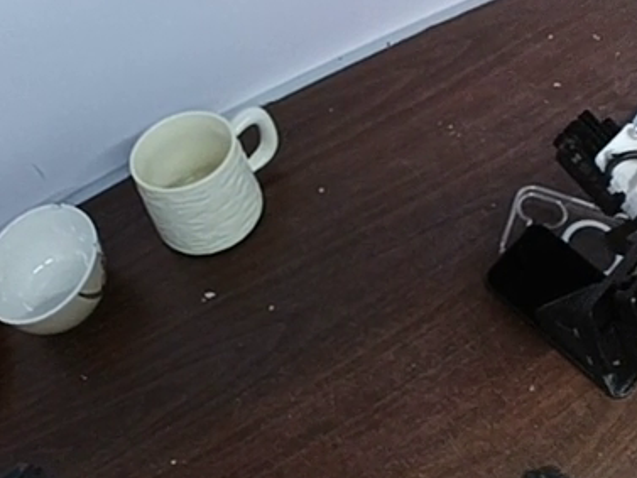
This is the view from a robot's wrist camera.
Point (x=70, y=325) — depth?
(A) 0.69 metres (B) 1.10 metres (C) 1.74 metres (D) 0.44 metres
Answer: D
What depth would a depth sensor at the camera report for point (x=556, y=168)?
(A) 0.49 metres (B) 1.06 metres
Answer: A
Tell me the distance from the viewpoint to point (x=397, y=370).
(A) 0.15 metres (B) 0.41 metres (C) 0.25 metres (D) 0.68 metres
Answer: B
Estimate how far from the lens point (x=614, y=428) is.
(A) 0.36 metres (B) 0.77 metres (C) 0.52 metres (D) 0.25 metres
Answer: A
is the camera less than 0.3 metres away from point (x=159, y=328)
(A) Yes (B) No
Answer: B
In this picture, how far from the camera is point (x=164, y=414)?
(A) 0.89 metres (B) 0.41 metres
Answer: B
